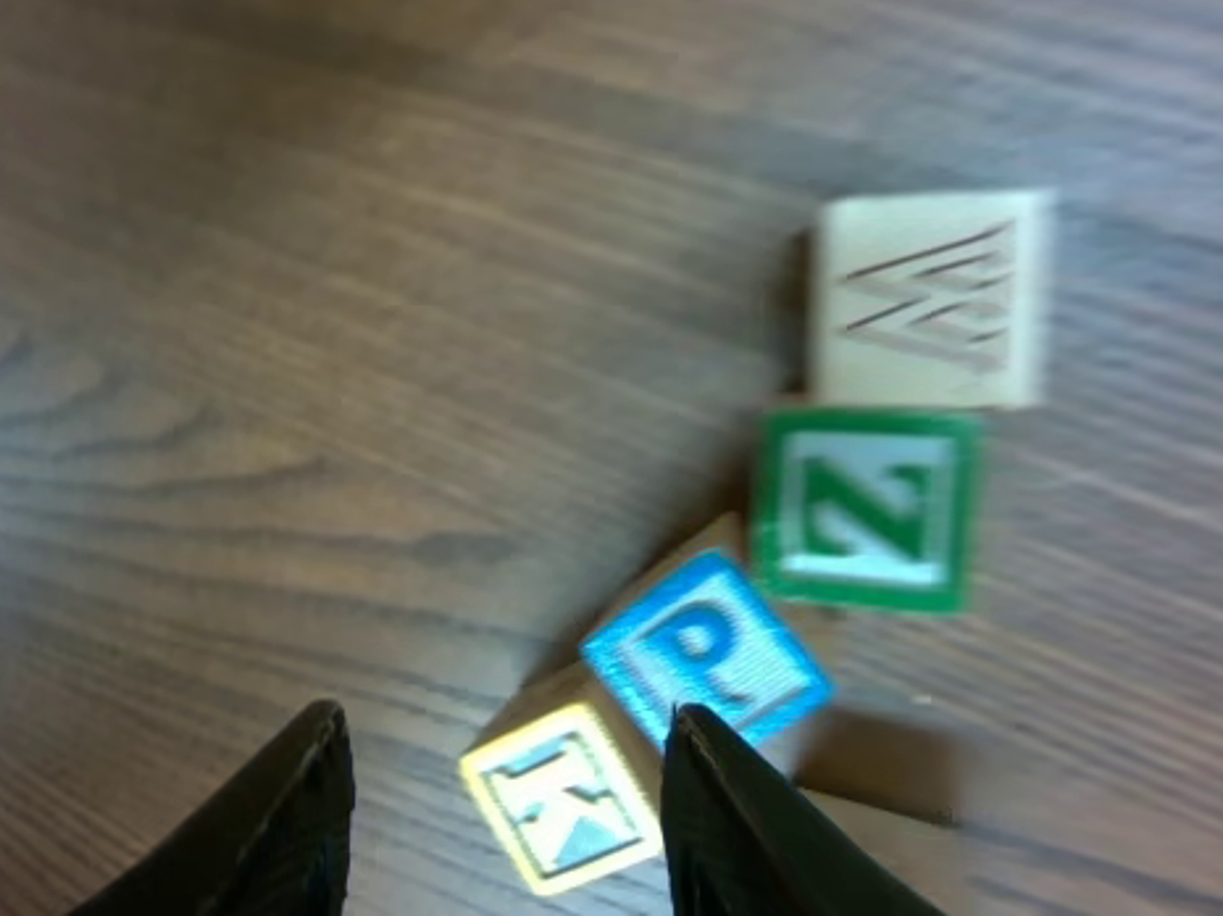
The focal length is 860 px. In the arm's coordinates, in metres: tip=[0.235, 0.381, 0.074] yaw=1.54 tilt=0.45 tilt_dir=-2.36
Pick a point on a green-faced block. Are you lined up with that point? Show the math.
Green-faced block: pixel (869, 469)
Going straight down, the gripper lands at: (606, 611)
Offset right in the image ≈ 0.039 m
Offset up in the image ≈ 0.027 m
Image right, in the arm's axes = (cos(yaw), sin(yaw)) = (cos(1.54), sin(1.54)) = (0.031, 1.000)
Image up, in the arm's axes = (-sin(yaw), cos(yaw)) = (-1.000, 0.031)
Move = offset right · image right + offset up · image up = 0.039 · (0.031, 1.000) + 0.027 · (-1.000, 0.031) = (-0.026, 0.040) m
Target = tip + move = (0.235, 0.381) + (-0.026, 0.040) = (0.209, 0.421) m
Distance to move = √((-0.026)² + 0.040²) = 0.048 m
Lined up (within 0.02 m)? 0.048 ≥ 0.02, so no
